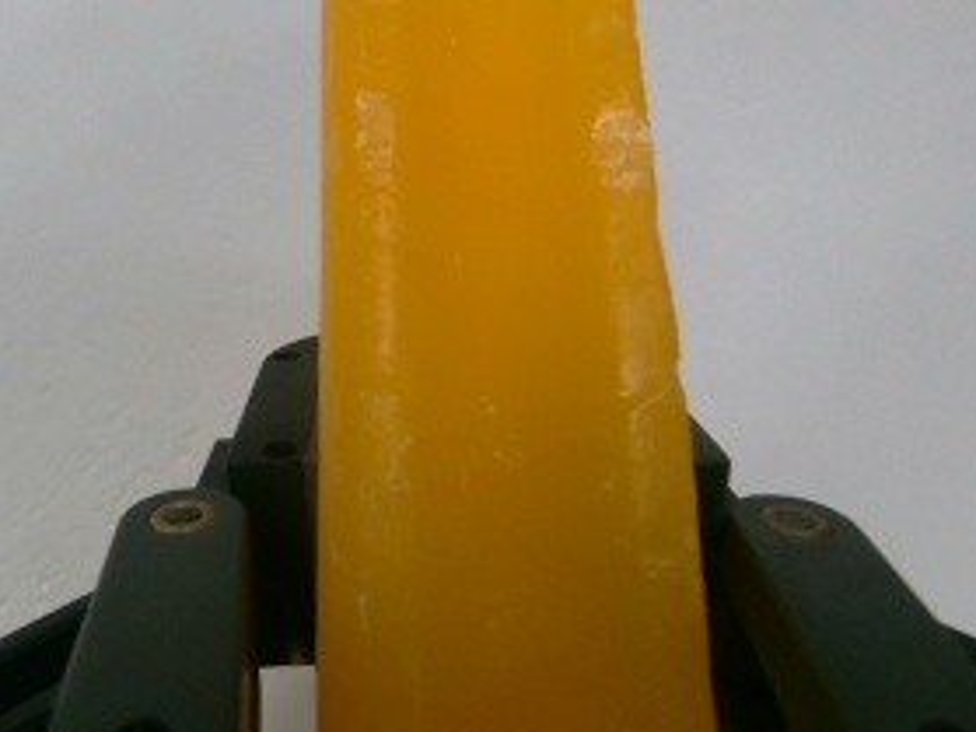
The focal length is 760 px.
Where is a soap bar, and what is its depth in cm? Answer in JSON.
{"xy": [515, 709], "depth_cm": 6.7}
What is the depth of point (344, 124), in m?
0.084
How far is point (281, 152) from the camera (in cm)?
17.0
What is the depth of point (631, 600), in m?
0.071
